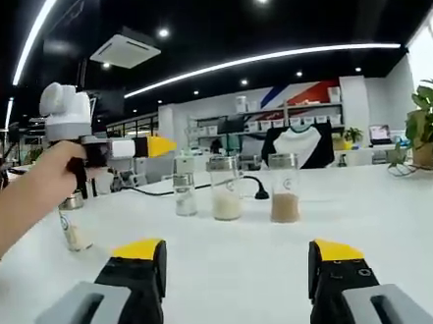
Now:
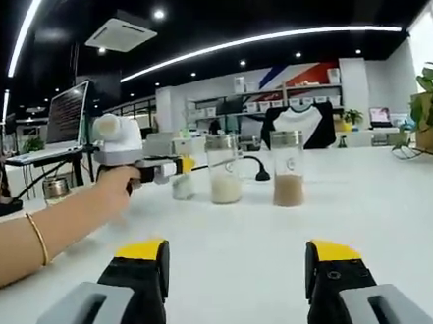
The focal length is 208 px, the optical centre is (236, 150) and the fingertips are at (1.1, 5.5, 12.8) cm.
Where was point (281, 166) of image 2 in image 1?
[278, 186]
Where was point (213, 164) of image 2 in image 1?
[215, 183]
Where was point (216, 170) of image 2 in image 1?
[218, 189]
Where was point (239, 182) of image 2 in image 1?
[239, 200]
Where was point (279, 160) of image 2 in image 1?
[276, 180]
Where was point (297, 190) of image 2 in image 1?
[293, 208]
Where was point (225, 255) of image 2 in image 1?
[226, 264]
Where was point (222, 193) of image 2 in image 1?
[223, 210]
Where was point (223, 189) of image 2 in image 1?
[224, 207]
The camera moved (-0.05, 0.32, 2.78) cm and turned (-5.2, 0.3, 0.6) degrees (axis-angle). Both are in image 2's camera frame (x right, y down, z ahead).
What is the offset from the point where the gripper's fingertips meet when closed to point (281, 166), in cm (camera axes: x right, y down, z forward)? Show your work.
Same point in image 1: (278, 186)
Lens distortion: small
Corrected for the turn = (278, 186) rotated by (5.2, -0.3, -0.6) degrees = (277, 166)
Parallax in x = 277 - 281 = -4 px, too small to triangulate
Depth ~ 32.7 cm
Right of the camera = (x - centre x) * depth / focal length = (281 - 236) * 32.7 / 208 = 7.1 cm
Down from the camera = (y - centre y) * depth / focal length = (166 - 150) * 32.7 / 208 = 2.5 cm
Offset = (right, down, depth) - fingertips = (7.1, 2.5, 32.7) - (1.1, 5.5, 12.8) = (6.0, -3.0, 19.9) cm
Is that point where the fingertips would close? no
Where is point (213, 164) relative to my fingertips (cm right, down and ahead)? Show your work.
Same point in image 1: (215, 183)
Lens distortion: small
Corrected for the turn = (215, 183) rotated by (5.2, -0.3, -0.6) degrees = (214, 164)
Parallax in x = 214 - 213 = 1 px, too small to triangulate
Depth ~ 35.7 cm
Right of the camera = (x - centre x) * depth / focal length = (213 - 236) * 35.7 / 208 = -3.9 cm
Down from the camera = (y - centre y) * depth / focal length = (164 - 150) * 35.7 / 208 = 2.4 cm
Offset = (right, down, depth) - fingertips = (-3.9, 2.4, 35.7) - (1.1, 5.5, 12.8) = (-5.0, -3.1, 22.9) cm
Is that point where the fingertips would close? no
